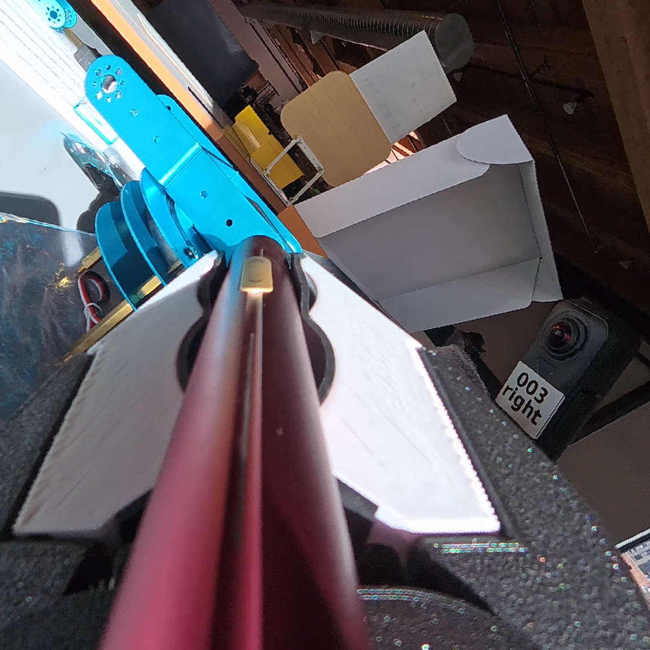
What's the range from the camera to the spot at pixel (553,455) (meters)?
0.282 m
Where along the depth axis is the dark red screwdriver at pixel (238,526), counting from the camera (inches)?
2.1 in
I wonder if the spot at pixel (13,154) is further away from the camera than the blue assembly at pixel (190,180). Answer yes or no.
yes
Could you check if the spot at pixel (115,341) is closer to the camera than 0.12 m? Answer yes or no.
yes
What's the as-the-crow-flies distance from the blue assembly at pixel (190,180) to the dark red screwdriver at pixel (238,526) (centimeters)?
18.1 cm
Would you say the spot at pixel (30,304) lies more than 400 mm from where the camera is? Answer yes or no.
no
